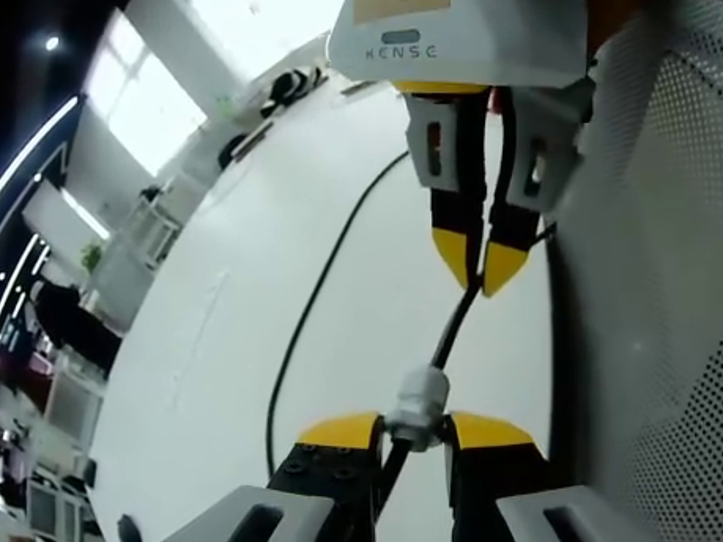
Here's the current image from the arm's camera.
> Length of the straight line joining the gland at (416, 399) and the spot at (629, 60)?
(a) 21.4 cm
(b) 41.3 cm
(a) 21.4 cm
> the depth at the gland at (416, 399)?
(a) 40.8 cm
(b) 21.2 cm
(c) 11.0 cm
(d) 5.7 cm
(c) 11.0 cm
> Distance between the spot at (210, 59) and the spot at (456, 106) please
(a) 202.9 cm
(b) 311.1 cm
(b) 311.1 cm
